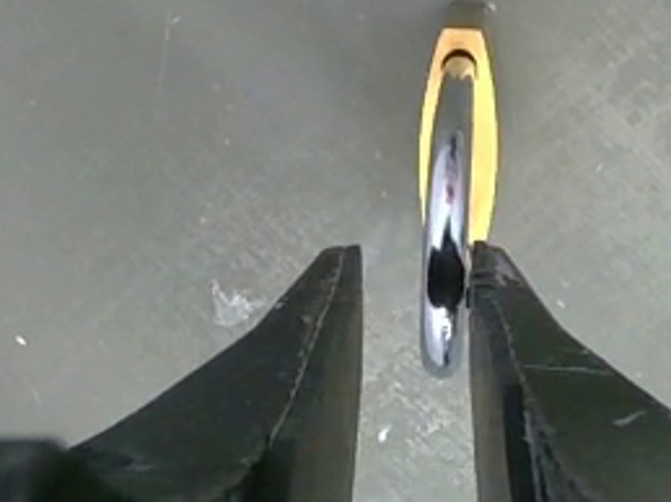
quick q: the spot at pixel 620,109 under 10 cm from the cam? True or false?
False
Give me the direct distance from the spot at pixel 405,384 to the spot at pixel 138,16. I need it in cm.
Approximately 12.2 cm
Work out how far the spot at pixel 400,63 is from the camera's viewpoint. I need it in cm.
Approximately 25.3 cm
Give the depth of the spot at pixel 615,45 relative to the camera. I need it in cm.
Approximately 24.3 cm
